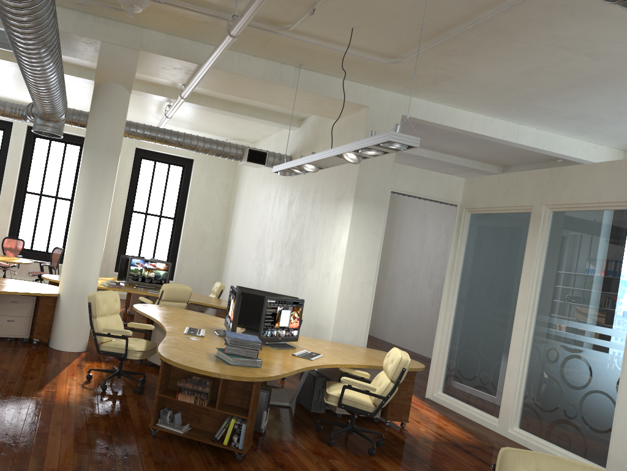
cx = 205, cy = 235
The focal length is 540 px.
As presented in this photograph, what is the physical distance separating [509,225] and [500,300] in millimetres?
1028

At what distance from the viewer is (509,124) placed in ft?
27.9

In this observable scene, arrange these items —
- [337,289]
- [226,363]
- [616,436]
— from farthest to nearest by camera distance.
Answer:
[337,289], [616,436], [226,363]

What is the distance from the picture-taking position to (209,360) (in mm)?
4771

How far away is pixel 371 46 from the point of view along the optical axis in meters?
6.57

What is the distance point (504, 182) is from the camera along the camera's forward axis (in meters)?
7.55

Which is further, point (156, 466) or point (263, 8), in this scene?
point (263, 8)

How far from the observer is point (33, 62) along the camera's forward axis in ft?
18.9

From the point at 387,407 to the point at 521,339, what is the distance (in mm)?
2030

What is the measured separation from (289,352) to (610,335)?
11.2 feet

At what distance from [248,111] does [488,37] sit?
503 centimetres

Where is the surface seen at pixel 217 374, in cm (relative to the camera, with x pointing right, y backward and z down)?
(10, -433, 111)

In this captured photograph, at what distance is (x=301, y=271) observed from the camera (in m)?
9.33

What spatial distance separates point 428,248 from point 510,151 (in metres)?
3.86

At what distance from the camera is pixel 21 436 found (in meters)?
4.27

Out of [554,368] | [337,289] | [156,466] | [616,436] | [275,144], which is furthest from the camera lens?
[275,144]

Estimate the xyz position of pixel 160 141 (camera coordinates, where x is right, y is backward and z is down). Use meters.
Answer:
(-0.83, -10.15, -1.76)

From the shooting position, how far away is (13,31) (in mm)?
4893

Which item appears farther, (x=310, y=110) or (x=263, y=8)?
(x=310, y=110)

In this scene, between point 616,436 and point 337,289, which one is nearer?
point 616,436

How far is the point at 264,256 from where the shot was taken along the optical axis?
11283mm

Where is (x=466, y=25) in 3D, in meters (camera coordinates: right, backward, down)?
(2.73, -5.65, -2.18)

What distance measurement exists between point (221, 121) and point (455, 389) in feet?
22.6
